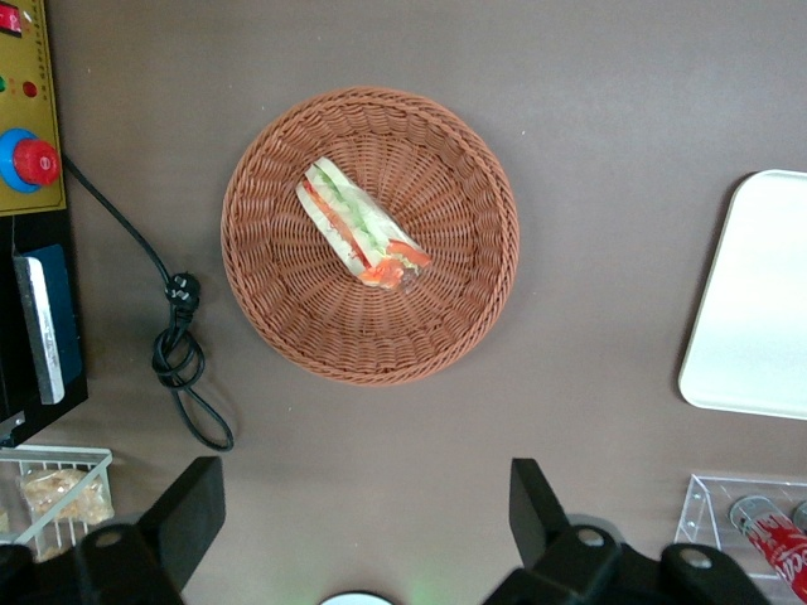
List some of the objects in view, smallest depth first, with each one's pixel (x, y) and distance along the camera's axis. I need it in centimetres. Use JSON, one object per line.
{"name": "wrapped sandwich", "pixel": [367, 241], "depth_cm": 41.0}
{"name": "brown wicker basket", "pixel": [434, 174], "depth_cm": 49.5}
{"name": "red soda can", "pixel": [782, 543], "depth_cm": 54.8}
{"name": "white tray", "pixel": [747, 352], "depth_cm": 54.8}
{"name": "packaged bread", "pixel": [42, 489], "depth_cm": 61.3}
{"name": "clear plastic bin", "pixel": [705, 518], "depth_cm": 61.4}

